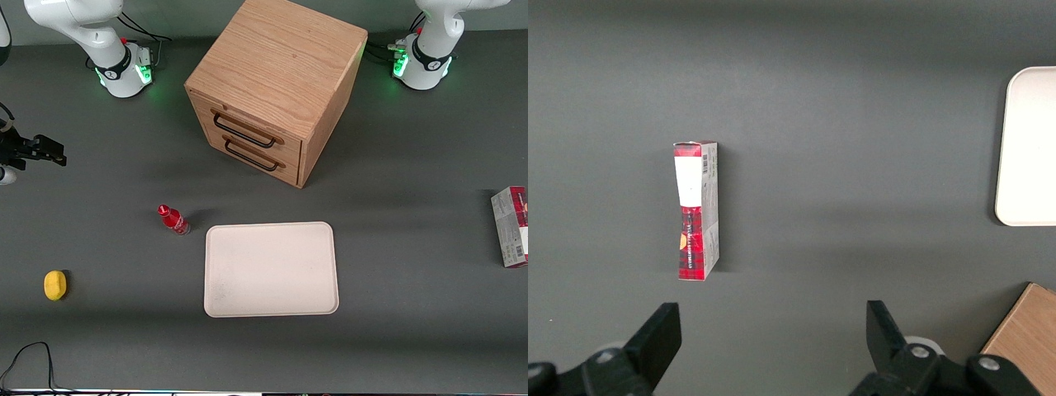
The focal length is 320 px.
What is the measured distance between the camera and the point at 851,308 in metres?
0.579

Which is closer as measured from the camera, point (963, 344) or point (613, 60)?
point (613, 60)

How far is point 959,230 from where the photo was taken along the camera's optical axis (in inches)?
21.87

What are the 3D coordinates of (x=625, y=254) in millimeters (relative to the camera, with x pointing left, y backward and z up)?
(293, -551, -90)

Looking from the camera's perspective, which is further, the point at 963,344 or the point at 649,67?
the point at 963,344

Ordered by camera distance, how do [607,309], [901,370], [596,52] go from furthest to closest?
[607,309]
[596,52]
[901,370]

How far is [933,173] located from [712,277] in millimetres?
420

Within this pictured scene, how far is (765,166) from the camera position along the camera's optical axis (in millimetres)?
528

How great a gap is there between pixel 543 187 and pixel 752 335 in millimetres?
437

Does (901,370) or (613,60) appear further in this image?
(613,60)

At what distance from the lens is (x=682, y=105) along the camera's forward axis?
1.659 ft

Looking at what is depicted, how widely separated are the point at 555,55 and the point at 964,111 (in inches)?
25.52

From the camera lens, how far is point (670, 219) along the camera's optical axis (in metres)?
0.542

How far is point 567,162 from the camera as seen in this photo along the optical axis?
0.519 m

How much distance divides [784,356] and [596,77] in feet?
1.869

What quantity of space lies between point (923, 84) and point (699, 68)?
35.5cm

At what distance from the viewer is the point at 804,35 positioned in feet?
1.611

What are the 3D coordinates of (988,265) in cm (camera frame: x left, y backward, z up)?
(-34.6, -56.9, -11.2)

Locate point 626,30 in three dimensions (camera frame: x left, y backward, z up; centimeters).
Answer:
(25.6, -48.5, 26.2)

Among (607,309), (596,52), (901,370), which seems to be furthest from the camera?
(607,309)

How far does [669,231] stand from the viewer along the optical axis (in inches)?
21.47

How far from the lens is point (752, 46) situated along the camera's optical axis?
493mm

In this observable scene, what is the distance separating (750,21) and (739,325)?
51.1 centimetres
